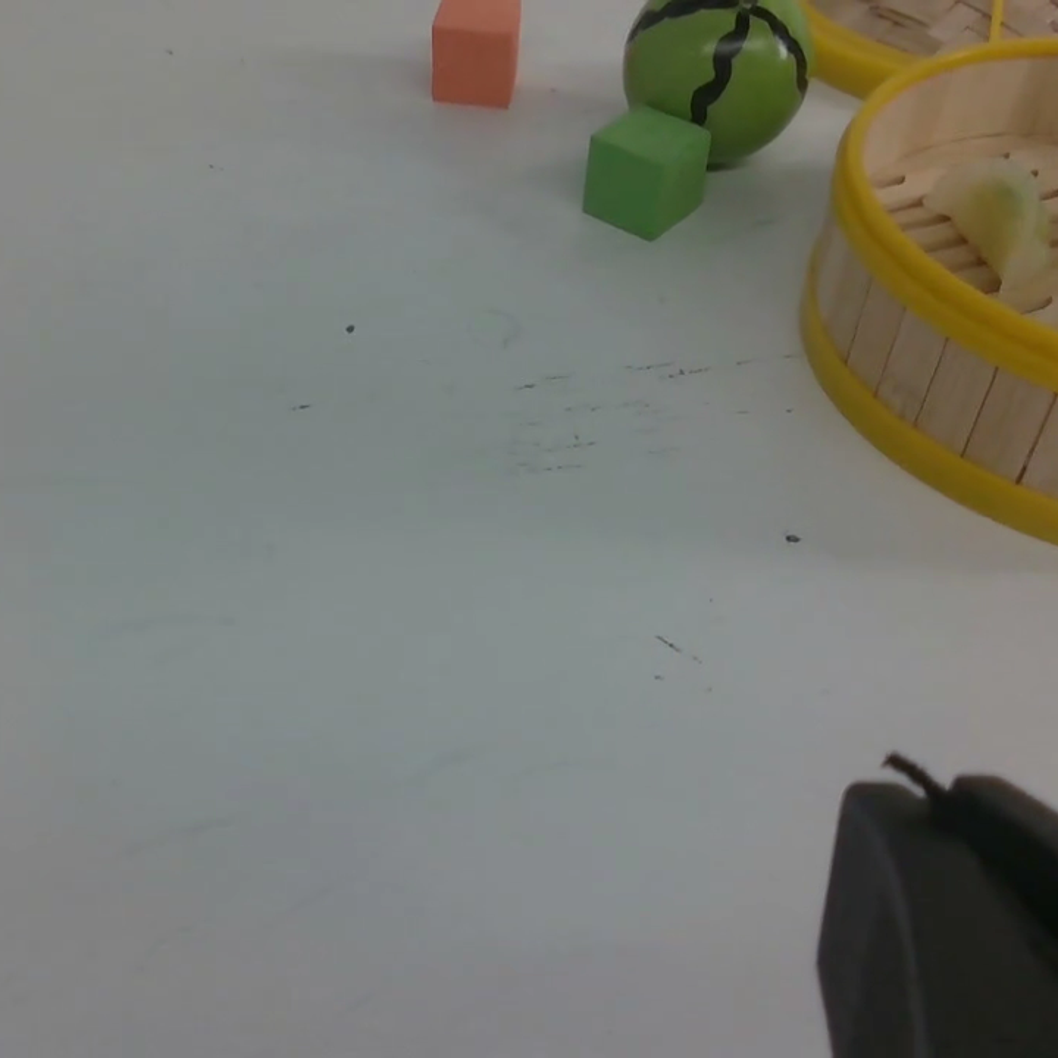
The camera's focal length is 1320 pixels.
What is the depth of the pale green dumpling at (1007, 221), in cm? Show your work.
True size ≈ 4.8 cm
Edge pixels: (956, 167), (1046, 262)
Size in pixels = sqrt((1046 - 956)^2 + (262 - 167)^2) = 131 px
Distance from the camera = focal length * true size / size in pixels = 1320 * 4.8 / 131 = 48.4 cm
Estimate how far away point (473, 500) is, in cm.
42.0
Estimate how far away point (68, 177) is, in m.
0.561
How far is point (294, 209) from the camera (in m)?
0.542
